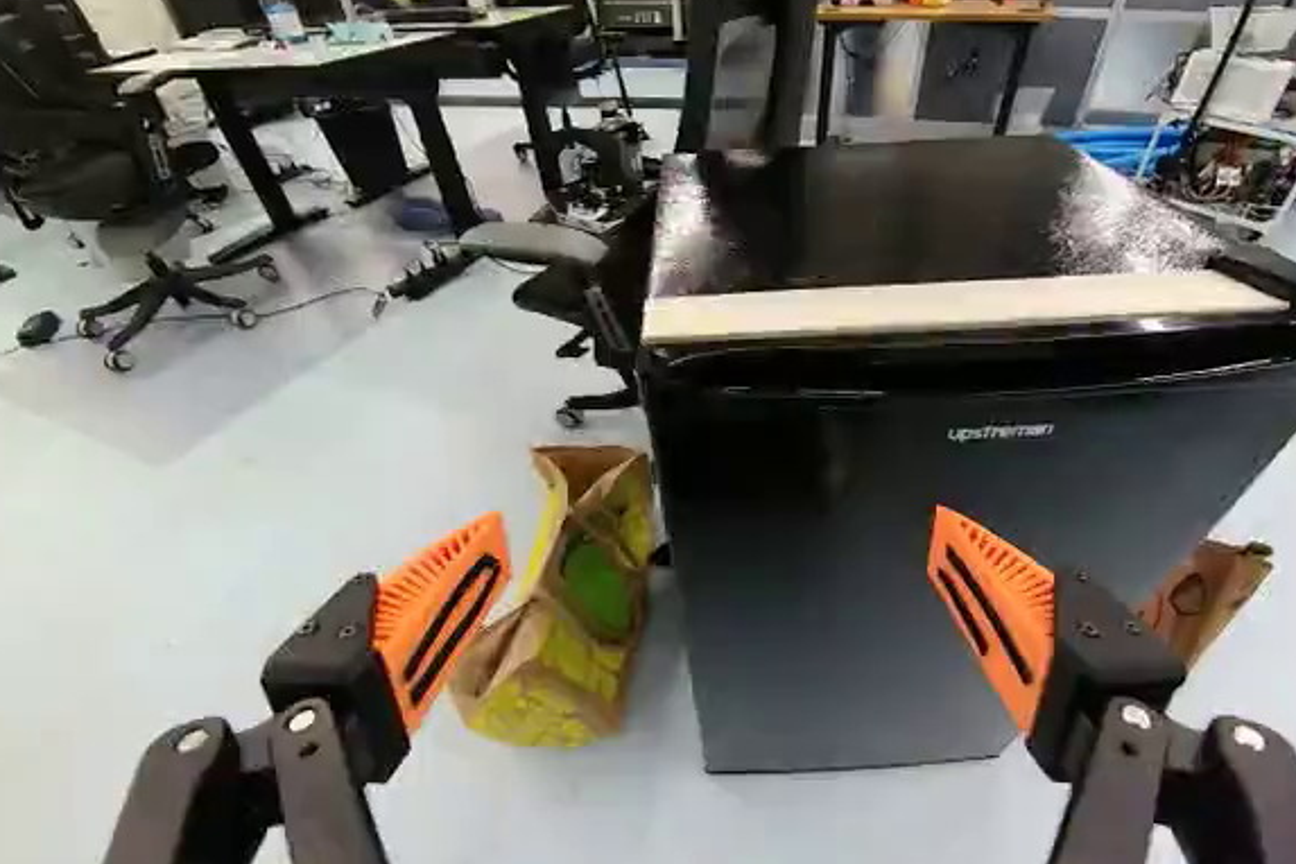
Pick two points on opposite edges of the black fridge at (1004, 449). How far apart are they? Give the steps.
True size ≈ 44.7 cm
Edges: (656, 465), (1289, 437)
Size in the image = √((1289 - 656)² + (465 - 437)²) = 634 px
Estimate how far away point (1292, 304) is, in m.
0.332
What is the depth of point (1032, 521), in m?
0.423
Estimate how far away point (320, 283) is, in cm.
219.8
